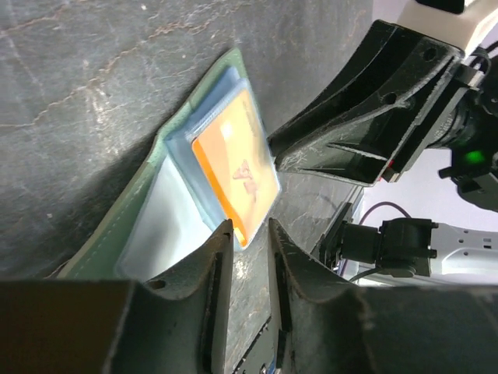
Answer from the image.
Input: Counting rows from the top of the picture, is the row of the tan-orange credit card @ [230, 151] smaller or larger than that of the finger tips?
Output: smaller
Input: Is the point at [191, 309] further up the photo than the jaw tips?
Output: no
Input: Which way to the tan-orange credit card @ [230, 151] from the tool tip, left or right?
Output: left
